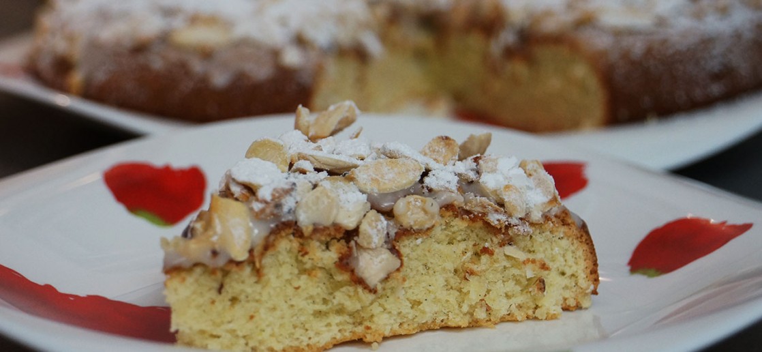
Along the camera's viewing axis, the caramelized nut at x=386, y=175 is 299 millimeters out.
Measured end to end, the caramelized nut at x=386, y=175 is approximately 19 millimeters.
